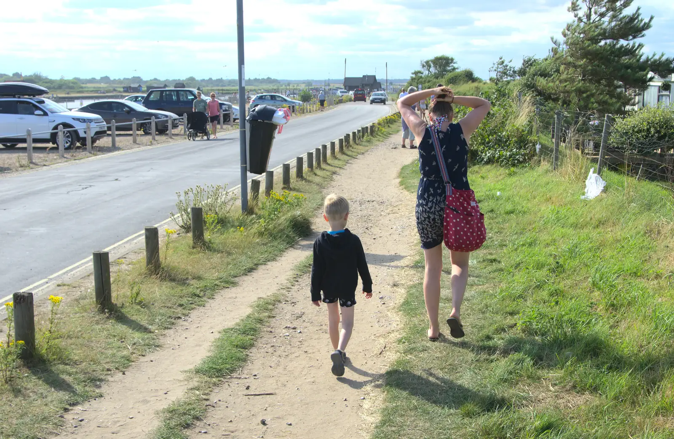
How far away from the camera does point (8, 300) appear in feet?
21.9

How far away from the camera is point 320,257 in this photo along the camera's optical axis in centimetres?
464

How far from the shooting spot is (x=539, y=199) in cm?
989

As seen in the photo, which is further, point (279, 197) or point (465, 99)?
point (279, 197)

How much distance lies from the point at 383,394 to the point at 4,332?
11.9 feet

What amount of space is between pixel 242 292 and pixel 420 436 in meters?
3.62

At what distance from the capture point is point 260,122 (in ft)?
31.8

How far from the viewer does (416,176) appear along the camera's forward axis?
15078 mm

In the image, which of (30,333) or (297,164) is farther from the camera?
(297,164)

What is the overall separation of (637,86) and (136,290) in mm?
22417

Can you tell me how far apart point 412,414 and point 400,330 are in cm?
161

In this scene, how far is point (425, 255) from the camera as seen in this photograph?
188 inches

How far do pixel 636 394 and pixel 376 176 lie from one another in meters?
12.5

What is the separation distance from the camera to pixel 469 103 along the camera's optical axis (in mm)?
4934

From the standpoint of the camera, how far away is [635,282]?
566 cm

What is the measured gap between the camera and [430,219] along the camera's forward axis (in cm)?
468

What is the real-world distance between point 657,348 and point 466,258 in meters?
1.44

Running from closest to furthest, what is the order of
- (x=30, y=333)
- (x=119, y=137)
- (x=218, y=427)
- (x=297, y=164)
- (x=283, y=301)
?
(x=218, y=427) → (x=30, y=333) → (x=283, y=301) → (x=297, y=164) → (x=119, y=137)

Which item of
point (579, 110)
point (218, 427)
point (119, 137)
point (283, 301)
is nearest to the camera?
point (218, 427)

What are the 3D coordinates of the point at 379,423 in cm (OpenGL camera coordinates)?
(27, -127, -390)

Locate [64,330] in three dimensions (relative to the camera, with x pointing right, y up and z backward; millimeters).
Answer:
(-2351, -956, -5398)

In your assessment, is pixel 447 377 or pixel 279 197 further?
pixel 279 197

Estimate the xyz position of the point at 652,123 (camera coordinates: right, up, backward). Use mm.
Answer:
(6807, 2071, -13484)
